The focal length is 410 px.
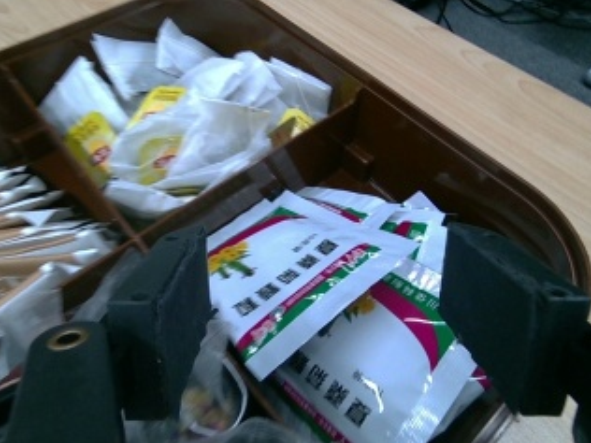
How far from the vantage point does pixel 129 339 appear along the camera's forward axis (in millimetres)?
66

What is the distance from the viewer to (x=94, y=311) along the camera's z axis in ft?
0.448

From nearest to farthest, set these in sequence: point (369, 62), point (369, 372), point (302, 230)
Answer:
point (369, 372), point (302, 230), point (369, 62)

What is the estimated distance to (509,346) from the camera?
0.074 metres

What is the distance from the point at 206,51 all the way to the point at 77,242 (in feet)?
0.484

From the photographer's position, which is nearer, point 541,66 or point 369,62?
point 369,62

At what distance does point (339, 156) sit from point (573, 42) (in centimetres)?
159.7

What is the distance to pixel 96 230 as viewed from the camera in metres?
0.151

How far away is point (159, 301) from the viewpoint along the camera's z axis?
67 mm

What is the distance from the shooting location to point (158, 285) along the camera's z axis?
0.232 ft

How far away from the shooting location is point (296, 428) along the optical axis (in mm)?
136

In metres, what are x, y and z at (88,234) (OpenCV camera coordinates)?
(-0.077, 0.005, 0.150)

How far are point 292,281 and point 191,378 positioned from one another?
4.6 cm

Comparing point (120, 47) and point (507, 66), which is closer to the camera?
point (120, 47)

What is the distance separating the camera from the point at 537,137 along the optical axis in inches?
10.34

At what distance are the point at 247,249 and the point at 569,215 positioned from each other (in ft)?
0.615

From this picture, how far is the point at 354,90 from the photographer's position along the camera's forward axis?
7.85 inches

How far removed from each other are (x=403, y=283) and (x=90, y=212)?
16.1 centimetres

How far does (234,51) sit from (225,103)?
0.256 feet

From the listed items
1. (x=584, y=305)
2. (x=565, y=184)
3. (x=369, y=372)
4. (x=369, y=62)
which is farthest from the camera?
(x=369, y=62)

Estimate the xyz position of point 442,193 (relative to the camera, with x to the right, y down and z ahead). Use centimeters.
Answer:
(6.9, -1.3, 19.3)

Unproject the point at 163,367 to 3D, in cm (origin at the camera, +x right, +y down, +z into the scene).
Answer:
(-2.2, 2.4, 6.7)
